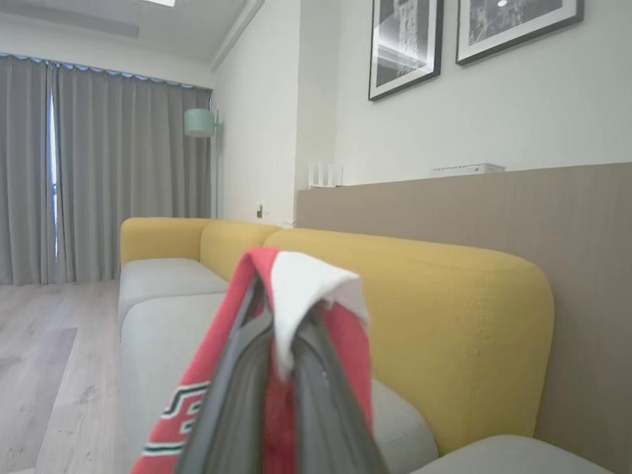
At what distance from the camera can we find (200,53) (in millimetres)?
3095

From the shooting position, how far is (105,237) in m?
2.92

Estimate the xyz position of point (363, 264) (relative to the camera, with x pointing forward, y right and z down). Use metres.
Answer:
(0.966, 0.137, 0.083)

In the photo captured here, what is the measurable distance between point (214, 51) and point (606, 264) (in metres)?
3.39

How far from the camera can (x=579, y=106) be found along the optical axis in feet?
3.44

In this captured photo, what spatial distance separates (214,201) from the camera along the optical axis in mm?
3309

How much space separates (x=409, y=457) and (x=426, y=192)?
82.4 centimetres

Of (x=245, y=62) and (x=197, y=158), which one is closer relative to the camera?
(x=245, y=62)

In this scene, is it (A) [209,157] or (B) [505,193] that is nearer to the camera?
(B) [505,193]

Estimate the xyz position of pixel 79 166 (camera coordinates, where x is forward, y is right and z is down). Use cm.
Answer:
(276.9, -220.4, -66.7)

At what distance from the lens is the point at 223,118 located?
3.06 metres

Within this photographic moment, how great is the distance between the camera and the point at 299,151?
6.293 ft

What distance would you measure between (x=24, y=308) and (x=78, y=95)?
1.97m

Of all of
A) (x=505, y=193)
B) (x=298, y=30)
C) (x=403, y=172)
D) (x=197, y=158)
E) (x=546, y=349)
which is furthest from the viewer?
(x=197, y=158)

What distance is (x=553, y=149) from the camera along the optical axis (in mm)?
1109

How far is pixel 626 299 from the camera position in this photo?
0.73 meters

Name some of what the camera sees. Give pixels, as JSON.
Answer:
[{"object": "garment", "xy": [309, 289]}]

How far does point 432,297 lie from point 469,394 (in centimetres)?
21.0
